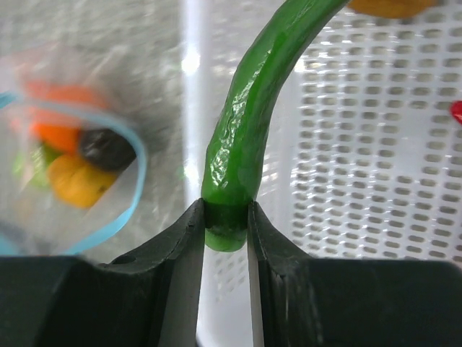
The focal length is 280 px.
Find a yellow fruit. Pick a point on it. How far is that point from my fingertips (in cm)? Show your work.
Where the fingertips would meet: at (226, 207), depth ~ 14.9 cm
Yellow fruit: at (79, 183), depth ~ 30.7 cm
Ahead = object depth - fingertip depth = 30.7 - 14.9 = 15.8 cm
Right of the fingertips ~ -16.6 cm
Down from the fingertips ~ -0.5 cm
Distance = sqrt(ahead**2 + right**2 + down**2) = sqrt(15.8**2 + (-16.6)**2 + (-0.5)**2) = 22.9 cm
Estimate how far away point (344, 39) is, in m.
0.216
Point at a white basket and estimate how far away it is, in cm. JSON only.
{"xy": [362, 182], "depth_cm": 23.6}
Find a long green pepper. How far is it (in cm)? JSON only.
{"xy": [236, 147], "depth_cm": 12.6}
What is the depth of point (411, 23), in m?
0.196
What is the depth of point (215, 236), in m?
0.145
